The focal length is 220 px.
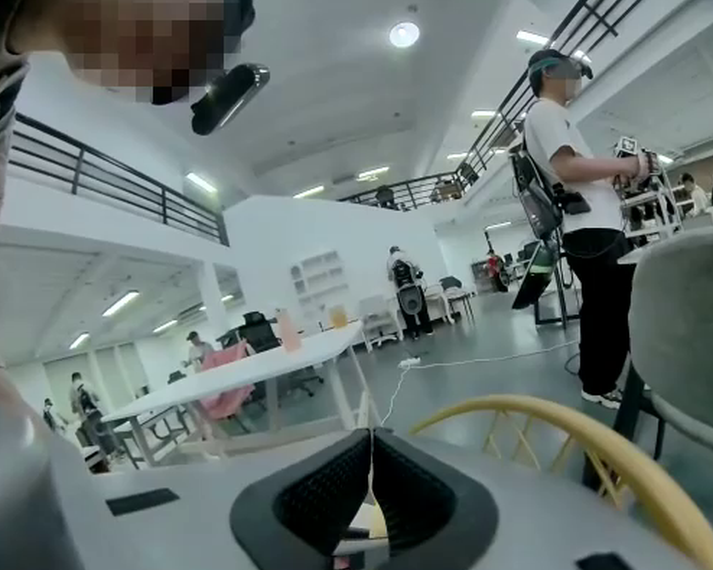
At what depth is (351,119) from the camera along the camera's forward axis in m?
5.465

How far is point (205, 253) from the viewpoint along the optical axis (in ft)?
10.385

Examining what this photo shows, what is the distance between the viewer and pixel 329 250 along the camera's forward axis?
3860 mm

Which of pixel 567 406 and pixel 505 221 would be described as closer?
pixel 567 406

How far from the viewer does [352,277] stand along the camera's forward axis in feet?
12.640

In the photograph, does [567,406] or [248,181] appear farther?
[248,181]

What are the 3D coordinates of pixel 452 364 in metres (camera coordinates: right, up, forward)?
(0.903, -0.734, 1.824)

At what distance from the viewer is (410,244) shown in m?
4.016

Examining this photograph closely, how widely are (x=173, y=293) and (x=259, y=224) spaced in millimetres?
2467

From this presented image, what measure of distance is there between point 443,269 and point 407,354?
7.055ft

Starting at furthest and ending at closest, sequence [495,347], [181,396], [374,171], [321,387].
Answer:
[374,171] → [321,387] → [495,347] → [181,396]

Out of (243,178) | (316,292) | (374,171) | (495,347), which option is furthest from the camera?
(374,171)

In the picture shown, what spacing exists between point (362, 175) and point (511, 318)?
7.199 metres

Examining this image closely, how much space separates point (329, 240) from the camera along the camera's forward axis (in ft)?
12.746

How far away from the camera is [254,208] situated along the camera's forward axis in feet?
12.899

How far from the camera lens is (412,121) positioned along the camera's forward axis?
5953 millimetres

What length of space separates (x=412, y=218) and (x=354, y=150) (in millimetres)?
4234

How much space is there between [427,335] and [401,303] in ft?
2.191

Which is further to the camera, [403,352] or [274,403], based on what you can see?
[403,352]

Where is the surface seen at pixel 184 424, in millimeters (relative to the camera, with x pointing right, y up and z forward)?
(-1919, -1425, 1722)

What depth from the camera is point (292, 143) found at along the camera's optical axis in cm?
568.9

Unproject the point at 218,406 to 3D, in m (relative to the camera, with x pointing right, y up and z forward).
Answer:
(-1.279, -1.050, 1.612)

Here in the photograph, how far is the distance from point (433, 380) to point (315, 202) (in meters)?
3.569
